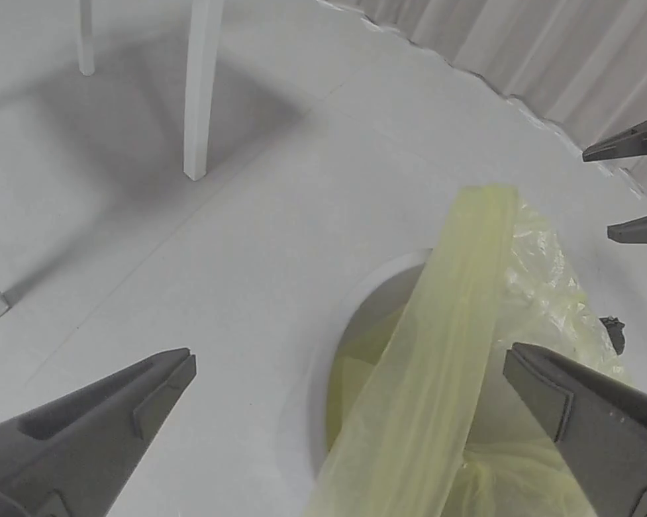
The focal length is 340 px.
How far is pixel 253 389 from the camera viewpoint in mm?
394

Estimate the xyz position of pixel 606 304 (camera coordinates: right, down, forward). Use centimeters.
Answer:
(63.9, 13.5, 65.0)

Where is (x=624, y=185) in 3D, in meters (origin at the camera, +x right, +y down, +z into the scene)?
(1.205, -0.235, 1.064)

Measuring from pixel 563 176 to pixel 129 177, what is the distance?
1.136 m

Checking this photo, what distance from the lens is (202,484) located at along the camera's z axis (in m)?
0.326

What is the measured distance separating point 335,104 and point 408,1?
74.5 centimetres

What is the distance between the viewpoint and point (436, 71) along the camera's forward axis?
1.029m

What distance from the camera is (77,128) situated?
486 mm

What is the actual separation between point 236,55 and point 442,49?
836 mm

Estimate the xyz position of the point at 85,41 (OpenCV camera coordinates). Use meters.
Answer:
(-0.464, -0.386, 0.488)

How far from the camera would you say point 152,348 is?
38.1 centimetres

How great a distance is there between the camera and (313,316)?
46.2 centimetres

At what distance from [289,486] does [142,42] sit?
898mm

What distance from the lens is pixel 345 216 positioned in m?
0.566

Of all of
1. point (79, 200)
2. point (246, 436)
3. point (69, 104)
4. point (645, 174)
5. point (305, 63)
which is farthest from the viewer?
point (645, 174)

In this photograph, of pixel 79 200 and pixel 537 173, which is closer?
pixel 79 200

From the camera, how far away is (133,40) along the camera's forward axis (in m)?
0.650

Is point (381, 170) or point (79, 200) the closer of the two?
point (79, 200)

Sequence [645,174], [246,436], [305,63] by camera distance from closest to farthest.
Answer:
1. [246,436]
2. [305,63]
3. [645,174]

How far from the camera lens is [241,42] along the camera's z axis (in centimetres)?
77.3

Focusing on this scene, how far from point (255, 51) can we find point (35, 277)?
28.07 inches

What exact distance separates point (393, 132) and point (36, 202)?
0.704 meters
